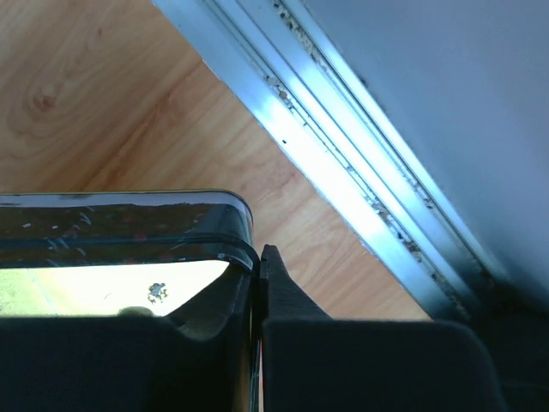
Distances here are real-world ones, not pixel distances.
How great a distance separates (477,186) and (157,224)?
21.6 cm

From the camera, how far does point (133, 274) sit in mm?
147

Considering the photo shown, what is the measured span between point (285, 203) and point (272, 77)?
0.08 meters

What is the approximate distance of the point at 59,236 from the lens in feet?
0.40

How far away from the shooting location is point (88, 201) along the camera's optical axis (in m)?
0.14

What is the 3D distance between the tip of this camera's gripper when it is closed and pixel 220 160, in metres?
0.10

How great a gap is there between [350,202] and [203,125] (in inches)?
4.65

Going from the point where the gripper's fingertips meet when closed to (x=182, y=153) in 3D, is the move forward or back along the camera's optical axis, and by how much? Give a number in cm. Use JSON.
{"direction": "forward", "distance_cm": 7.6}

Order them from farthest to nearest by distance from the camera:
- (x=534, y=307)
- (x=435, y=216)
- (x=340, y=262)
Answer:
(x=534, y=307)
(x=435, y=216)
(x=340, y=262)

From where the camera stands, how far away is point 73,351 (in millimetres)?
32

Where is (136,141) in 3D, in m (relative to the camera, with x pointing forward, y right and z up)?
(0.220, -0.082, 0.039)

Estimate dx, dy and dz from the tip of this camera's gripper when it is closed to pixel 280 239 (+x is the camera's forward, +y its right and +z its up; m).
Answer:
(0.103, 0.010, -0.004)

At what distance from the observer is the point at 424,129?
251 millimetres

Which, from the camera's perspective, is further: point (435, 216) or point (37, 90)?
point (435, 216)

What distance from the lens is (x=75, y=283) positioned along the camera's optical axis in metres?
0.15

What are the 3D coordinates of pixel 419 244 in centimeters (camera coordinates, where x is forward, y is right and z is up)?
(29.3, 11.5, -3.0)

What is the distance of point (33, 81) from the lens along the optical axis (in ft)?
0.66

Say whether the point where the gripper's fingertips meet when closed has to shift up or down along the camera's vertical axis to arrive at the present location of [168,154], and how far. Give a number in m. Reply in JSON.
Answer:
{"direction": "up", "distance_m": 0.050}

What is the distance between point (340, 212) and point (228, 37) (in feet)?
0.44

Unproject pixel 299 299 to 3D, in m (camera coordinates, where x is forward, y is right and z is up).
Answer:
(0.088, 0.006, -0.022)

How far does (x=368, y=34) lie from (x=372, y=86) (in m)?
0.06

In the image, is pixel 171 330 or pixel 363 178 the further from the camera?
pixel 363 178

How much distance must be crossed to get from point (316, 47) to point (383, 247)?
154mm

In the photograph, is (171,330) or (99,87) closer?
(171,330)

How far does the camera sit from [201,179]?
23.2cm

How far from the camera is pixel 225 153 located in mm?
229

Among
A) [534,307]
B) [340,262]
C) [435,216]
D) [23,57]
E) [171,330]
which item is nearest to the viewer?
[171,330]
